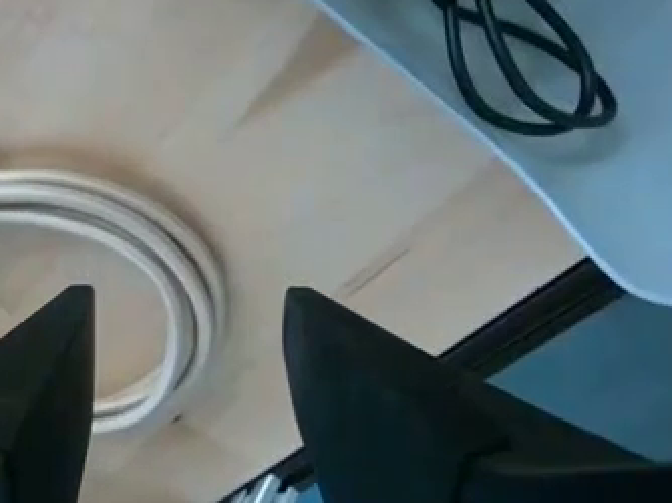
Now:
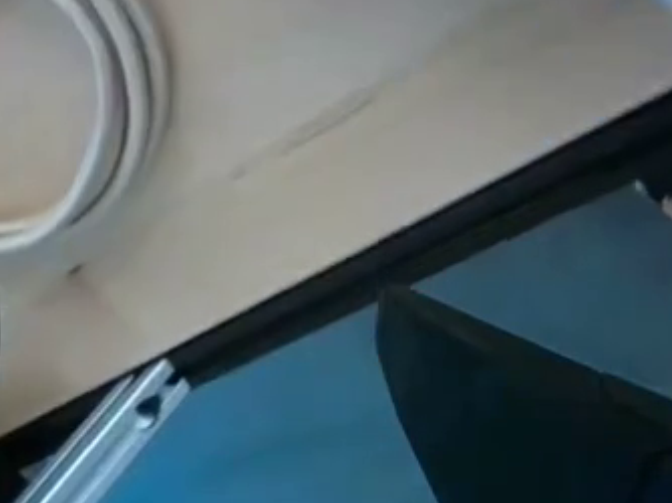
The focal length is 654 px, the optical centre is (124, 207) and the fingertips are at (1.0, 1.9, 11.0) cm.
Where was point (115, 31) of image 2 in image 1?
[169, 259]
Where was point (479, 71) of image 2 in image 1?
[482, 219]
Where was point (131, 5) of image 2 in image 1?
[177, 232]
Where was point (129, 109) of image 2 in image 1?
[195, 309]
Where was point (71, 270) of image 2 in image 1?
[174, 419]
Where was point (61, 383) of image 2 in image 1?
out of view
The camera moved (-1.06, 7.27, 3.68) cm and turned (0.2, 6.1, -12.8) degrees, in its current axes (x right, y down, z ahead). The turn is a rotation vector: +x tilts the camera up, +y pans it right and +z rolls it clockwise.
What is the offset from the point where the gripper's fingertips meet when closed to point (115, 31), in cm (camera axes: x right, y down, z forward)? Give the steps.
Same point in image 1: (169, 259)
Lens distortion: small
With the camera's turn undone = (169, 259) rotated by (-0.2, -6.1, 12.8) degrees = (87, 262)
Shift in y = 262 - 31 = 231 px
Pixels from centre = 262 - 207 = 55 px
Depth = (focal length × move down - pixels from centre × move ahead) / shift = (654 × 7.27 - 55 × 3.68) / 231 = (4754.58 - 202.4) / 231 = 4552.18 / 231 = 19.7 cm
Right of the camera = (x - centre x) × depth / focal length = (115 - 124) × 19.7 / 654 = -0.3 cm
Down from the camera = (y - centre y) × depth / focal length = (31 - 207) × 19.7 / 654 = -5.3 cm
Offset = (right, down, depth) - fingertips = (-0.3, -5.3, 19.7) - (1.0, 1.9, 11.0) = (-1.3, -7.2, 8.7) cm
Between the fingers? no
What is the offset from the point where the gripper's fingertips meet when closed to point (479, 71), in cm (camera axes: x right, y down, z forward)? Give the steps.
Same point in image 1: (482, 219)
Lens distortion: small
With the camera's turn undone = (482, 219) rotated by (-0.2, -6.1, 12.8) degrees = (386, 288)
Shift in y = 288 - 71 = 217 px
Pixels from centre = 288 - 207 = 81 px
Depth = (focal length × move down - pixels from centre × move ahead) / shift = (654 × 7.27 - 81 × 3.68) / 217 = (4754.58 - 298.08) / 217 = 4456.5 / 217 = 20.5 cm
Right of the camera = (x - centre x) × depth / focal length = (479 - 124) × 20.5 / 654 = 11.1 cm
Down from the camera = (y - centre y) × depth / focal length = (71 - 207) × 20.5 / 654 = -4.3 cm
Offset = (right, down, depth) - fingertips = (11.1, -4.3, 20.5) - (1.0, 1.9, 11.0) = (10.1, -6.2, 9.5) cm
Between the fingers? no
